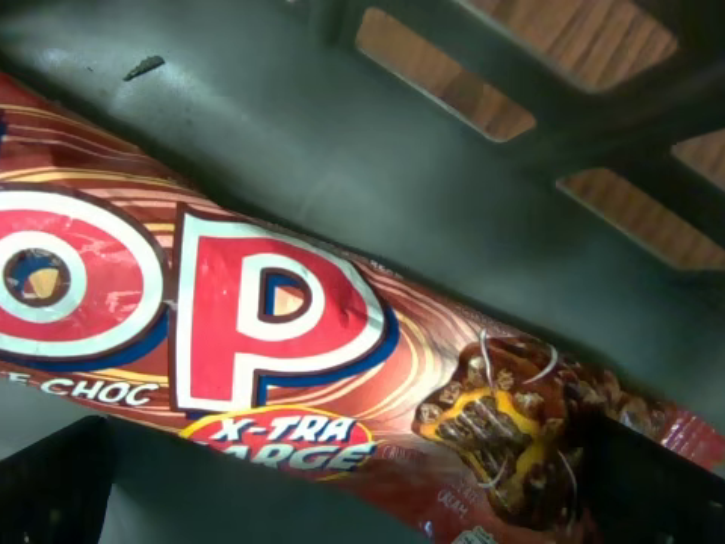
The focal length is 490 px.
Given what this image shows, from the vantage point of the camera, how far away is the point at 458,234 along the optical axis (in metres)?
0.10

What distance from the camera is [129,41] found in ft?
0.28

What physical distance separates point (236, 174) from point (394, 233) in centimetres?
3.3

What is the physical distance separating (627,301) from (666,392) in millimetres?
23

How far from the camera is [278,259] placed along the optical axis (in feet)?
0.26

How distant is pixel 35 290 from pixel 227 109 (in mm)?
45

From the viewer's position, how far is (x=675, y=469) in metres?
0.07

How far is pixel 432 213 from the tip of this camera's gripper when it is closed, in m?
0.05

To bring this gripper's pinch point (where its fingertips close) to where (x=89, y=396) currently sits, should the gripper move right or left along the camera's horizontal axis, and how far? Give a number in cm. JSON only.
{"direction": "left", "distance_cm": 3.8}

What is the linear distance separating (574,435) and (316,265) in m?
0.06

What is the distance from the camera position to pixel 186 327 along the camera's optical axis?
76mm

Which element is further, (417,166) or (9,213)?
(417,166)

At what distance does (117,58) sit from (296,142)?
3.6 centimetres

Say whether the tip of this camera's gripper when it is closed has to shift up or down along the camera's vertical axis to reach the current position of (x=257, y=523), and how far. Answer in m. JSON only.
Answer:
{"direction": "down", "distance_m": 0.019}

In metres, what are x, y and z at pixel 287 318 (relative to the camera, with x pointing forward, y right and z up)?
(0.079, -0.012, -0.007)

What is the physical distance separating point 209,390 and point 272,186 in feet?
0.13

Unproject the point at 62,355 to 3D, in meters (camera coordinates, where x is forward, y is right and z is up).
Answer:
(0.073, -0.046, -0.013)

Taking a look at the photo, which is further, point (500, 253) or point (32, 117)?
point (500, 253)

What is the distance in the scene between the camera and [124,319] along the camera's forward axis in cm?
7.4

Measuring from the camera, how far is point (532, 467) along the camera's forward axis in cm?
8.9

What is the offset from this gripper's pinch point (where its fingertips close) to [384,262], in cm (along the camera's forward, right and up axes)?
(0.3, 0.9, 3.6)

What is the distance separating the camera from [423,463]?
86 mm

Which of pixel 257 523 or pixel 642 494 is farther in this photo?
pixel 257 523

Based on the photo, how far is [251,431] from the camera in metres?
0.08

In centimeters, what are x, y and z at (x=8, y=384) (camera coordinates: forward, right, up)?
(9.4, -7.1, -2.3)
